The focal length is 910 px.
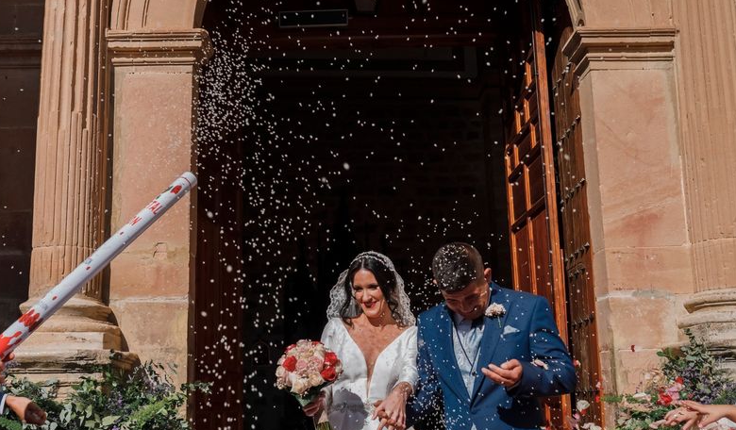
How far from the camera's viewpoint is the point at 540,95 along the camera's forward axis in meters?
7.02

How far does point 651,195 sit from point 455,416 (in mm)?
2946

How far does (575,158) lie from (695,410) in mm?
3908

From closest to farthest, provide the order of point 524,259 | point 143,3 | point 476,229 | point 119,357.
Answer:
point 119,357
point 143,3
point 524,259
point 476,229

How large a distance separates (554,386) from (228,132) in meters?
5.59

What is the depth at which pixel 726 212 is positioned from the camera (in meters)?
5.81

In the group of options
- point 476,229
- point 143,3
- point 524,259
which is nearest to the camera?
point 143,3

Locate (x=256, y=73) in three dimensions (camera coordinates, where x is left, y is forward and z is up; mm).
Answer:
(1619, 13102, 2057)

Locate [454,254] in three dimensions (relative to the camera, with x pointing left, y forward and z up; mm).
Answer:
(-343, 3625, -156)

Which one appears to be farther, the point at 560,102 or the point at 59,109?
the point at 560,102

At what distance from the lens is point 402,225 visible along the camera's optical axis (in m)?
13.3

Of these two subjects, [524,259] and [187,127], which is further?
[524,259]

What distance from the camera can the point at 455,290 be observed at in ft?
11.9

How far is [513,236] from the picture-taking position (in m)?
7.95

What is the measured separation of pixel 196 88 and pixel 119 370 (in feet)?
6.81

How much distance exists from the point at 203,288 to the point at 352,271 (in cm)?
250

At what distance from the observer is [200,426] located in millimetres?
6790

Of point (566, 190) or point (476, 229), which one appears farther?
point (476, 229)

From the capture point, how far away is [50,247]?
548 cm

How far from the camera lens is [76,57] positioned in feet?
19.0

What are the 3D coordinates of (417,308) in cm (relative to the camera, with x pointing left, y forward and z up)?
(-68, 1261, -130)

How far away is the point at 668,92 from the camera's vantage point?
6.21 m

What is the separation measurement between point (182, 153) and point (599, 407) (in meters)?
3.22
